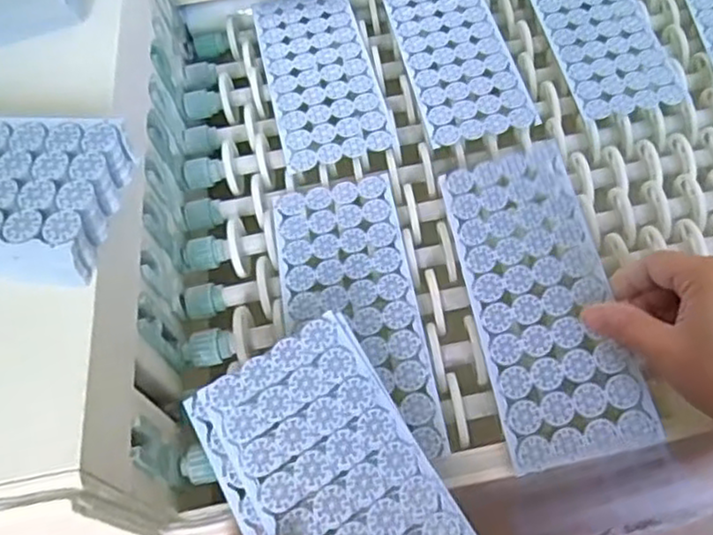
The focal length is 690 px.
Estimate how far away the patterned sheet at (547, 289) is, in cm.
40.7
